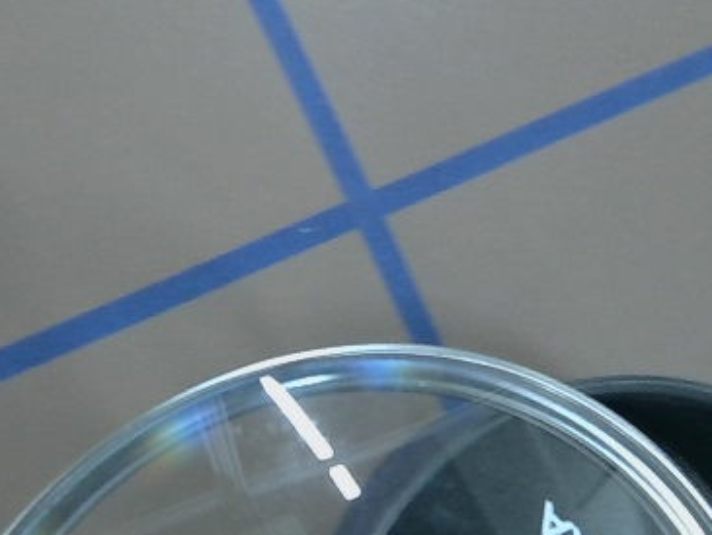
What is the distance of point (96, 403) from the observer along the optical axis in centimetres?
30.2

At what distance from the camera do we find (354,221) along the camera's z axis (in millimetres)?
318

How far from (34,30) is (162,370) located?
0.121 m

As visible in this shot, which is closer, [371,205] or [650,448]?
[650,448]

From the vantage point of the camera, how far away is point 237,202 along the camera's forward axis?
1.032ft

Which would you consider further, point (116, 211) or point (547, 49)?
point (547, 49)

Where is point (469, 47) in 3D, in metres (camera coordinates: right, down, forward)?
(0.040, -0.078, 0.329)

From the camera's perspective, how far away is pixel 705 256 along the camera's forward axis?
0.330 meters

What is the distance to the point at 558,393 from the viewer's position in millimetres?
218

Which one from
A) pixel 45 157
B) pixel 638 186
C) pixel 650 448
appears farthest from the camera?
pixel 638 186

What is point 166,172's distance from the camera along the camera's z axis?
313 mm

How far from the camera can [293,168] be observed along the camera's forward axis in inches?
12.51

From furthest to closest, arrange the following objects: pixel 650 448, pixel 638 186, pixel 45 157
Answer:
pixel 638 186 > pixel 45 157 > pixel 650 448

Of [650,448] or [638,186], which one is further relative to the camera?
[638,186]

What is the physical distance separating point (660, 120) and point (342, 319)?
0.138 m

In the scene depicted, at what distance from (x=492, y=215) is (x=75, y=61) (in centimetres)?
15.1

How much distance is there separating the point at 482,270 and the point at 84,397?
143 mm

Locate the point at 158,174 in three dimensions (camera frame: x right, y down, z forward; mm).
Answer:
(-67, -31, 313)

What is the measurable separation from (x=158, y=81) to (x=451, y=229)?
0.112 m

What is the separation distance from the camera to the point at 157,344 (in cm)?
30.6

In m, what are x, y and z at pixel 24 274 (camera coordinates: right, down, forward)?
(-0.110, 0.003, 0.304)

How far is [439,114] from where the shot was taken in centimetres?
32.6

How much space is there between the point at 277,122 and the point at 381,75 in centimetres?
4.0
